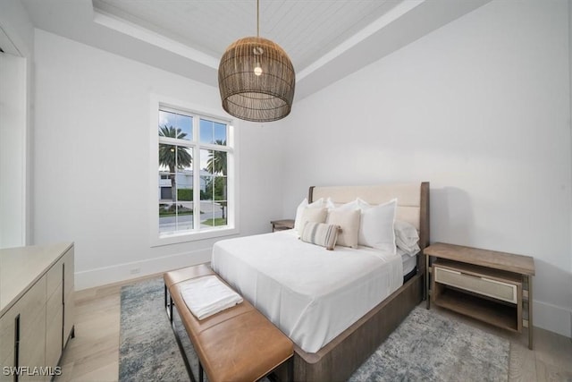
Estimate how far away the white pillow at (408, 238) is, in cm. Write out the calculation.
Edge pixels: (407, 221), (409, 256)
Actual size: about 36.6 cm
Size in the image = sqrt((409 - 407)^2 + (256 - 221)^2) = 35 px
Focal length: about 200 px
Distance = focal length * actual size / size in the image = 200 * 36.6 / 35 = 209.1 cm
